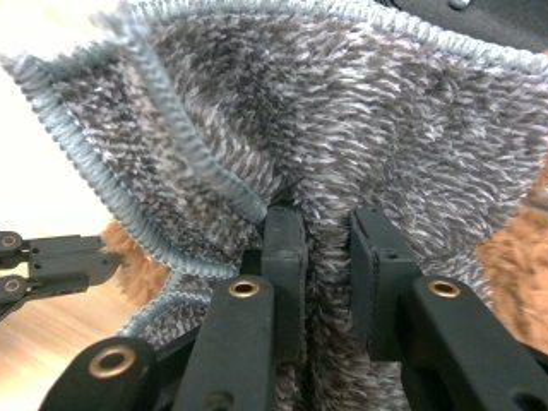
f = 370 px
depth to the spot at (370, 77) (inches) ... 3
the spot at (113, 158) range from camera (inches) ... 4
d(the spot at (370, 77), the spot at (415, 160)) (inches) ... 1
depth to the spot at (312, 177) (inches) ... 4
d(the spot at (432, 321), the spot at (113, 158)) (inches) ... 3
